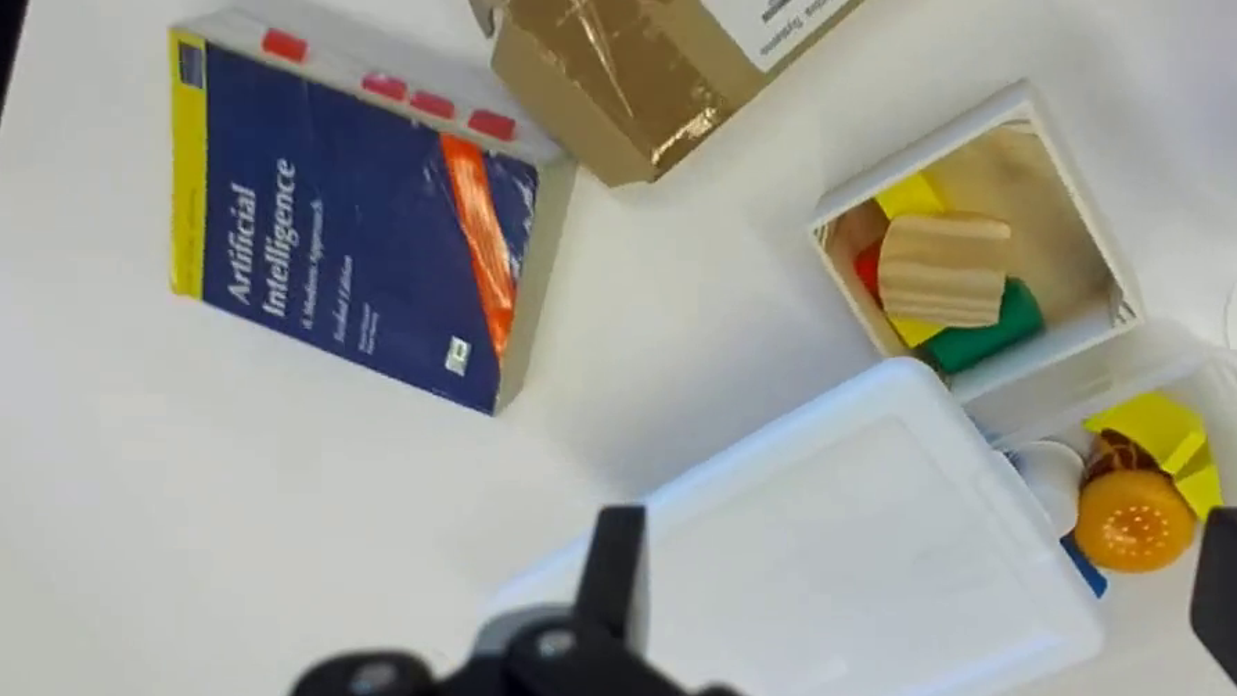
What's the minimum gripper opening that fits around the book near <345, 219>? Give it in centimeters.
It measures about 24.6 cm.
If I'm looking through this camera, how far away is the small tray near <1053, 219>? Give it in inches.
Somewhere near 22.1 in.
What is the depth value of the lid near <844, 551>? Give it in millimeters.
It's roughly 554 mm from the lens.
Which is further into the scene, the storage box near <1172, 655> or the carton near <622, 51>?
I'd go with the storage box.
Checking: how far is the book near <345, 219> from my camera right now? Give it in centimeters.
It's about 63.0 cm away.
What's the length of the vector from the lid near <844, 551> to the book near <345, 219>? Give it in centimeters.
I get 36.7 cm.
